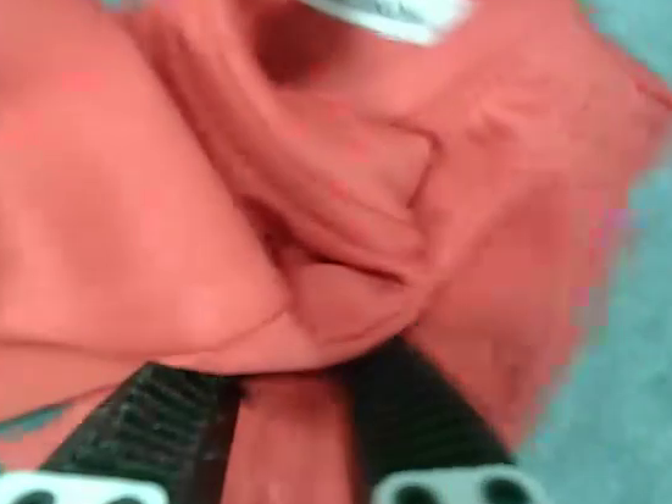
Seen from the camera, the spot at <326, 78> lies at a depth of 113 mm.
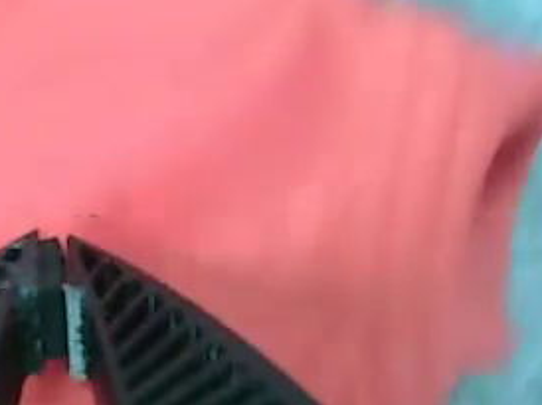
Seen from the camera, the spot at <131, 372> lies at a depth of 105 mm.
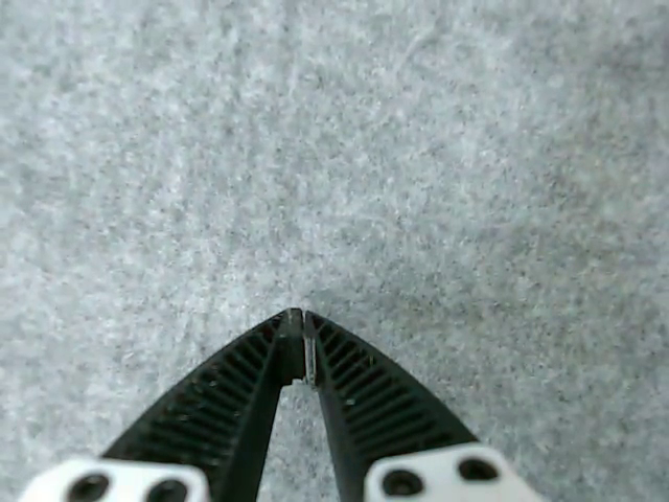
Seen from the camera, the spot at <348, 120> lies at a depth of 130 mm.
